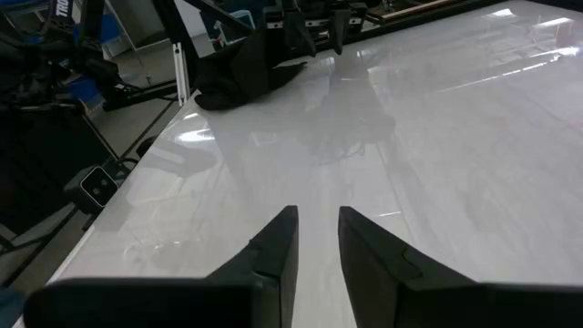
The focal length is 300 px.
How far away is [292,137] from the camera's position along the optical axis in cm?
40.4

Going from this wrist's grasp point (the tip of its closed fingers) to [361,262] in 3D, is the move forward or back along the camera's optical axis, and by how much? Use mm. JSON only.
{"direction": "back", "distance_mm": 29}

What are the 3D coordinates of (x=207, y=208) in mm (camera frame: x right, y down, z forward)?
(-95, 47, 325)

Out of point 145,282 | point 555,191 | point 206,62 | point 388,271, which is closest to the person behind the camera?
point 145,282

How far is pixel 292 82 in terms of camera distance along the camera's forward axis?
588mm

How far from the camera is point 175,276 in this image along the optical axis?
25.7 centimetres

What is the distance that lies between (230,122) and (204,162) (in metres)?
0.116

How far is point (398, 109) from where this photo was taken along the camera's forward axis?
38.8 centimetres

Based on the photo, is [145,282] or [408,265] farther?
[408,265]

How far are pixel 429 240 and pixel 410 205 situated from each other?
38mm

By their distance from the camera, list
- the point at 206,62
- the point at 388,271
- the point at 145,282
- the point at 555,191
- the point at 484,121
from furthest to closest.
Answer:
the point at 206,62, the point at 484,121, the point at 555,191, the point at 388,271, the point at 145,282

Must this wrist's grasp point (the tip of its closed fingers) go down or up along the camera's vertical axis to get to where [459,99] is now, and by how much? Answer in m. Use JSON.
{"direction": "up", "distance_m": 0.101}

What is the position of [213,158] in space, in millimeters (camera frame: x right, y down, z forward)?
(-113, -9, 417)

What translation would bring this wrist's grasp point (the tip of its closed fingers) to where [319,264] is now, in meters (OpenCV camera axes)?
(0.010, 0.059, 0.119)

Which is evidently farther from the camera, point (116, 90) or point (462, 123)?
point (116, 90)

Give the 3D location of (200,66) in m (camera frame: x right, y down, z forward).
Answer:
(-0.168, -0.179, 0.532)

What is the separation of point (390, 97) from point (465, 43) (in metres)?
0.216

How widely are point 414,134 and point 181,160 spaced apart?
322 millimetres

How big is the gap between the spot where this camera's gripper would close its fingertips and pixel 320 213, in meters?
0.166

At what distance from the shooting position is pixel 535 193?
0.742 feet

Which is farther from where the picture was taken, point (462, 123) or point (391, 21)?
point (391, 21)

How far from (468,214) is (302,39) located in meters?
0.377

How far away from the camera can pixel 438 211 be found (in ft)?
0.780

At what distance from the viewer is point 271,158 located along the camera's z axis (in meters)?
0.375

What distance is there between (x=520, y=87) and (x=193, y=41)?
64.0cm

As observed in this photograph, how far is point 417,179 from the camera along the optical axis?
27.4cm

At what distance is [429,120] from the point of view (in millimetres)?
347
